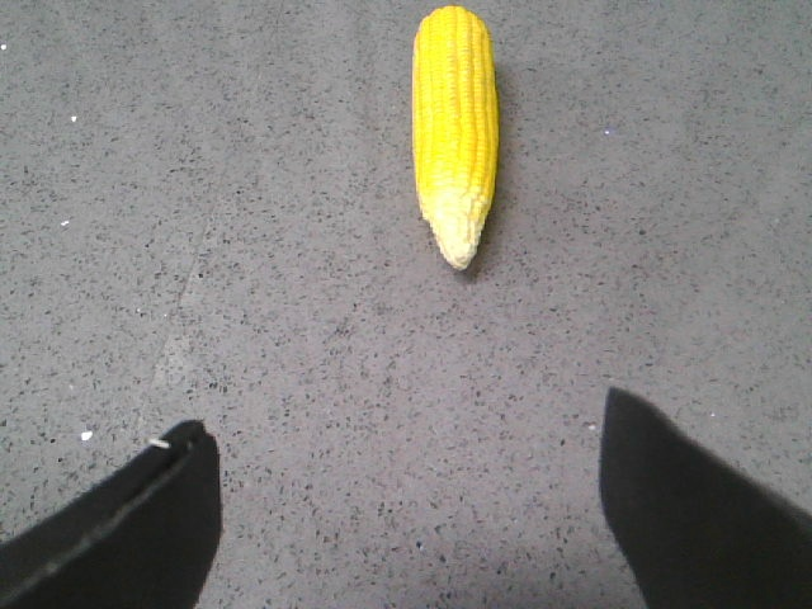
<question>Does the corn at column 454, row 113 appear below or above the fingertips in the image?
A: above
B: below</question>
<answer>A: above</answer>
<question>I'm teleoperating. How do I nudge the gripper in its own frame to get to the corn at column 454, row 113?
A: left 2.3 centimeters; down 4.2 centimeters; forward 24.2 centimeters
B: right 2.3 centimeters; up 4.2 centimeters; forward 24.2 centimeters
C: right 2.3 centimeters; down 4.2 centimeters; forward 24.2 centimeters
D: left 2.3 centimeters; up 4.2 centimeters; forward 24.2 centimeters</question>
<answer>B: right 2.3 centimeters; up 4.2 centimeters; forward 24.2 centimeters</answer>
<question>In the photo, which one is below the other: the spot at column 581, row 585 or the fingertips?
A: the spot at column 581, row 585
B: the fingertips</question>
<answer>A: the spot at column 581, row 585</answer>
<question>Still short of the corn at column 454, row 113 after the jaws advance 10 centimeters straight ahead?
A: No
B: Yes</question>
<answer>B: Yes</answer>
